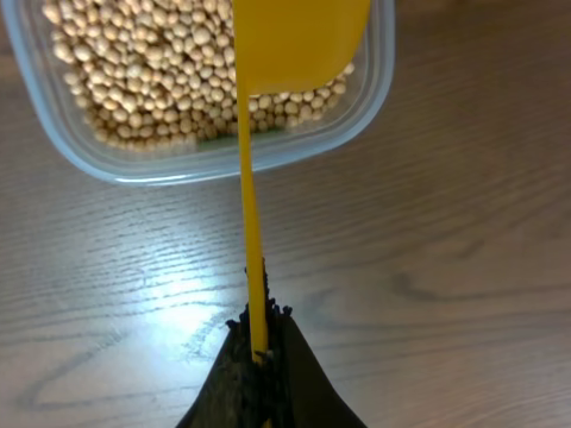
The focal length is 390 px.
the spot at (5,107) z distance from camera: 215 mm.
distance from camera to the spot at (23,106): 217 mm.
camera depth of the spot at (95,308): 271 mm.
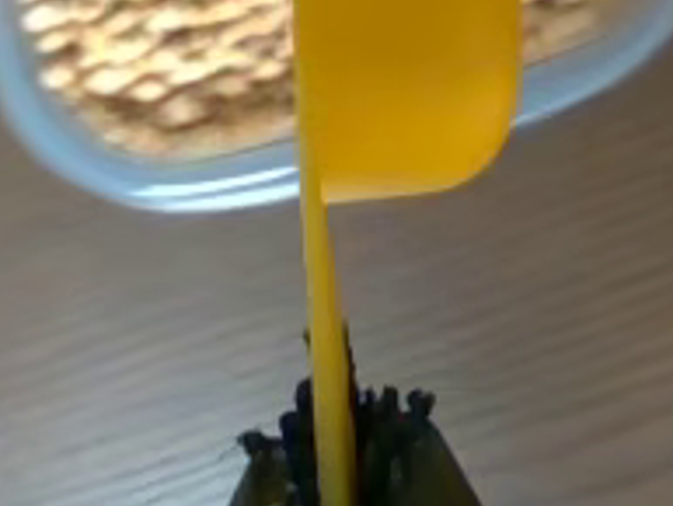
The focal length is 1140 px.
the spot at (200,458) z distance from camera: 320 mm.
distance from camera to the spot at (123,273): 315 mm.
camera depth of the spot at (99,141): 246 mm.
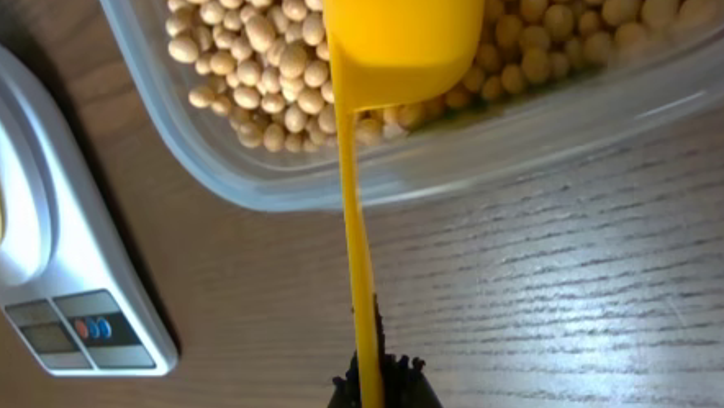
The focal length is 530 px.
the spot at (279,253) z distance from camera: 245 mm.
distance from camera to the spot at (579,212): 172 mm.
camera depth of the spot at (352,336): 239 mm.
